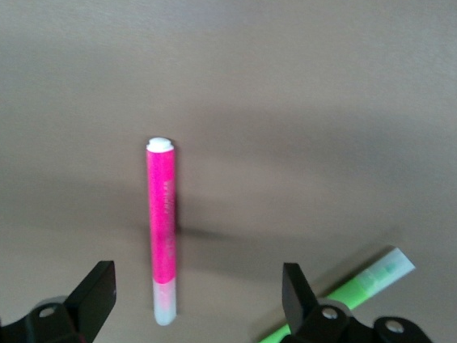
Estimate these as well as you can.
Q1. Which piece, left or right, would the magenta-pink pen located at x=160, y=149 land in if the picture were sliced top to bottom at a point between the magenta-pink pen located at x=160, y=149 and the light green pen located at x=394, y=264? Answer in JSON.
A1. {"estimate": "left"}

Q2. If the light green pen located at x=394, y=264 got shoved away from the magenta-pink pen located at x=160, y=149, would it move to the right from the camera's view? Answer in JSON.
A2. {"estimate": "yes"}

